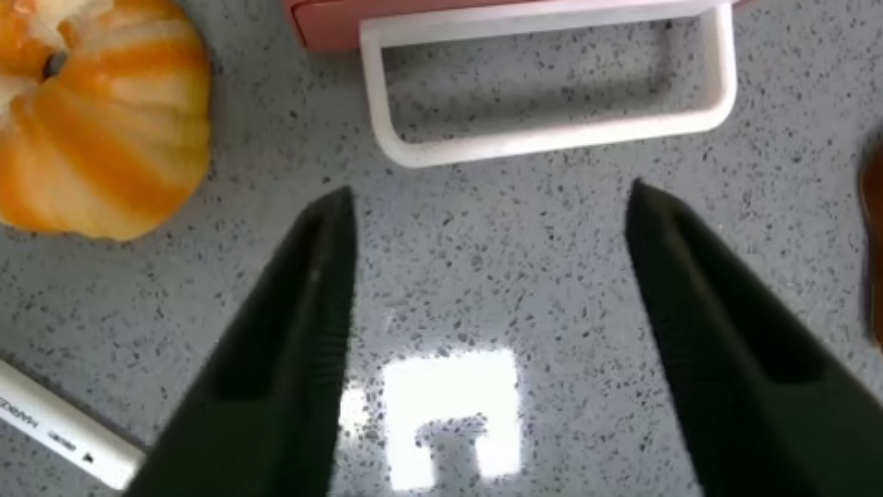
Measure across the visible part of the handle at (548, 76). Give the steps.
Real size ~ 14.8 cm
Edges: (368, 96), (734, 57)
Size in the image = sqrt((734 - 368)**2 + (96 - 57)**2) = 368 px
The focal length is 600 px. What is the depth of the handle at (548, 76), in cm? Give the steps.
Distance = focal length * real size / size in the image = 600 * 14.8 / 368 = 24.1 cm
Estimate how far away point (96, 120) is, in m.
0.204
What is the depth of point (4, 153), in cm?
20.5
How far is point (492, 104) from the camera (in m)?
0.271
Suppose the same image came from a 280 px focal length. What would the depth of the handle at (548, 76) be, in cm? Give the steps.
Distance = focal length * real size / size in the image = 280 * 14.8 / 368 = 11.3 cm
